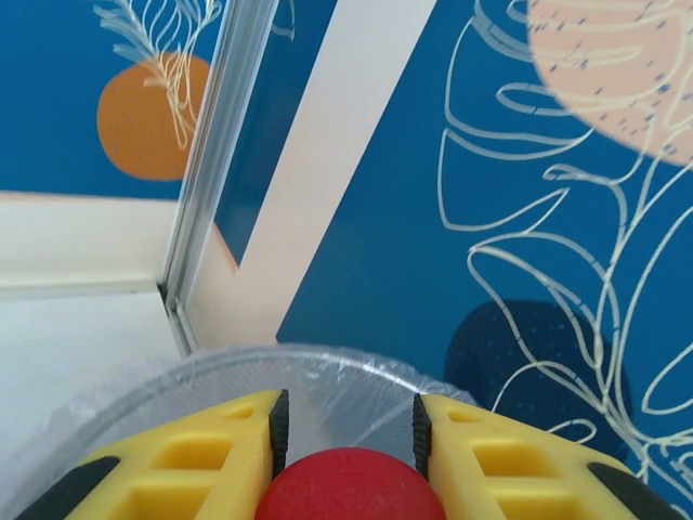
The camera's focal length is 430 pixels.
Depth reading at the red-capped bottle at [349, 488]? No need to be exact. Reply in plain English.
From the lens, the red-capped bottle at [349, 488] is about 0.07 metres away.
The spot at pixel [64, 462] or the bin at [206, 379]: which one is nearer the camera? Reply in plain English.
Comparing the spot at pixel [64, 462] and the bin at [206, 379], the smaller distance from the camera belongs to the spot at pixel [64, 462].
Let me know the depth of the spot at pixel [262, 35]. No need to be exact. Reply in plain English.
As far as I can tell, the spot at pixel [262, 35] is 0.45 metres from the camera.
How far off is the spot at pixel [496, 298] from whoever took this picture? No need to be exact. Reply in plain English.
The depth of the spot at pixel [496, 298] is 0.25 metres.
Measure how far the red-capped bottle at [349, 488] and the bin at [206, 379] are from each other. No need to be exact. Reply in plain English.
distance from the red-capped bottle at [349, 488] to the bin at [206, 379] is roughly 0.16 metres
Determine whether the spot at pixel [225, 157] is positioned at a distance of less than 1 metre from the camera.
Yes
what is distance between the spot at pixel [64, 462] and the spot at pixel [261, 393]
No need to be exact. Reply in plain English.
The distance of the spot at pixel [64, 462] from the spot at pixel [261, 393] is about 0.11 metres.
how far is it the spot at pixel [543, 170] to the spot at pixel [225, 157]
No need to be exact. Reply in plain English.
Going straight from the spot at pixel [543, 170] to the spot at pixel [225, 157] covers 0.40 metres.
